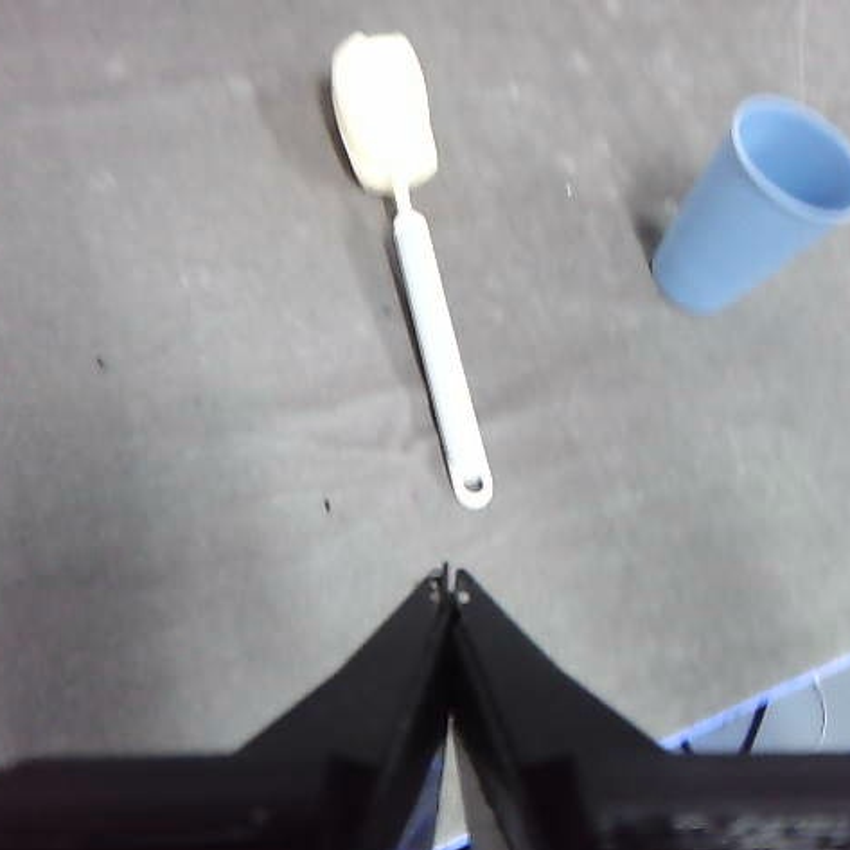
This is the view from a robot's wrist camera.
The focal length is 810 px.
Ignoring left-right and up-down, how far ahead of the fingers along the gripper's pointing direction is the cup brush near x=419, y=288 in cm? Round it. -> 31 centimetres.
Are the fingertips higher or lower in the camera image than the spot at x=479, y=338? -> Lower.
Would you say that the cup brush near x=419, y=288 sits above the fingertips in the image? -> Yes.
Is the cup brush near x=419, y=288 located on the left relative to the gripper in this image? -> Yes.
